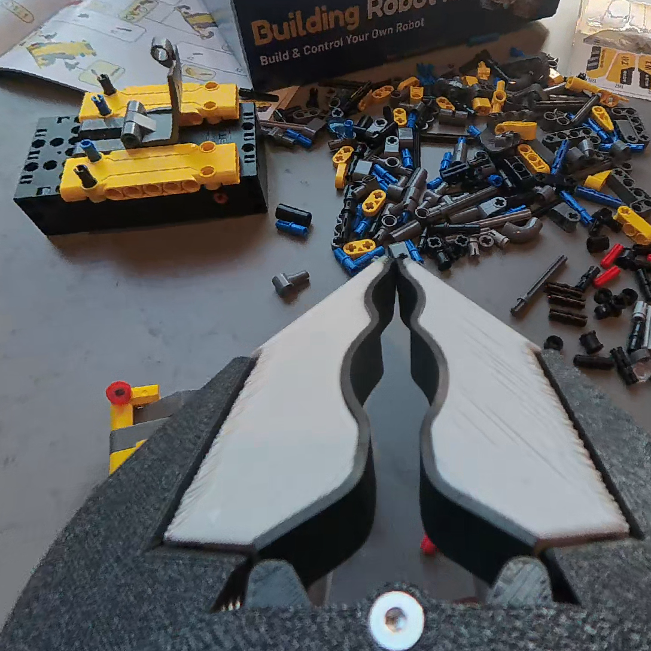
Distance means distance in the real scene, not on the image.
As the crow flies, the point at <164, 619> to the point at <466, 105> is 29 centimetres.
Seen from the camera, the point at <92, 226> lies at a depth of 25 centimetres.
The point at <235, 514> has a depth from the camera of 7 centimetres.
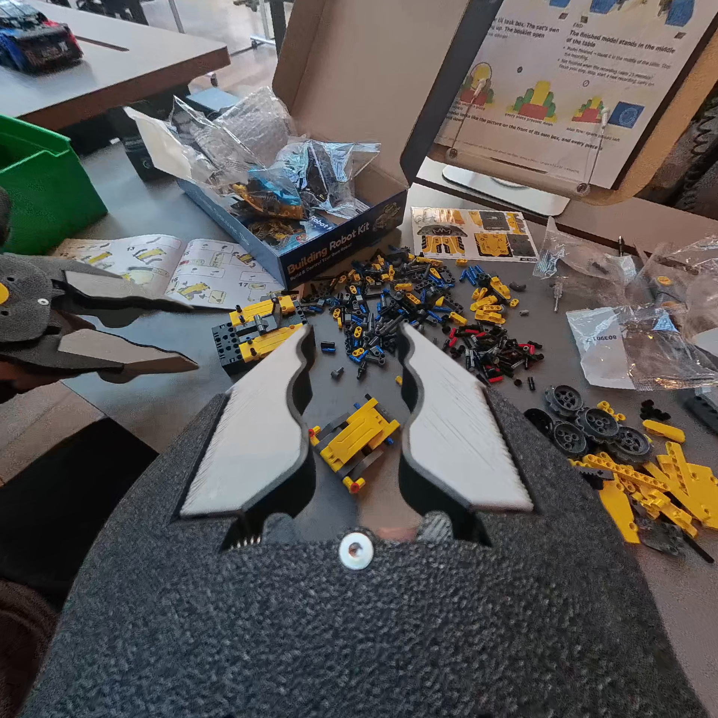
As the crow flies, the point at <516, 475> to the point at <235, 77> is 380 centimetres.
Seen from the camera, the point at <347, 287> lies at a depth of 41 centimetres.
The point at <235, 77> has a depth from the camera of 268 centimetres.
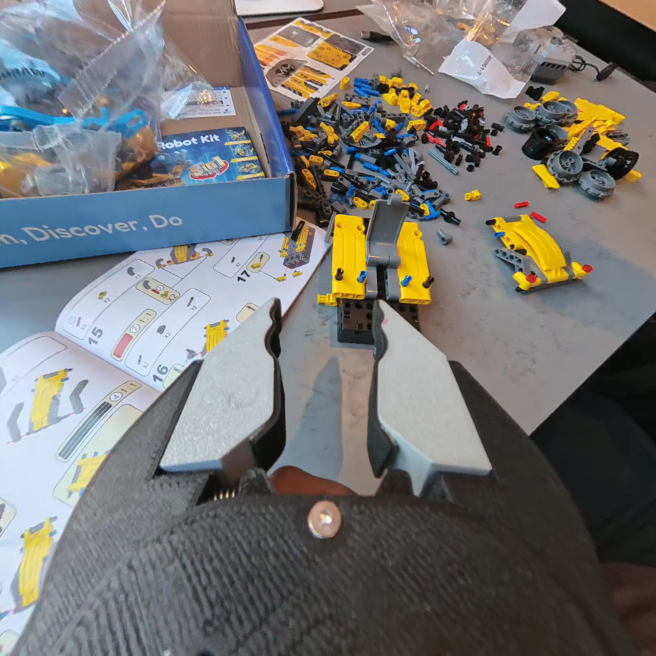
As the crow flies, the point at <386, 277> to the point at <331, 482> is 15 centimetres.
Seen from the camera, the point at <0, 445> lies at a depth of 15 centimetres.
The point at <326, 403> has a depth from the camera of 19 centimetres.
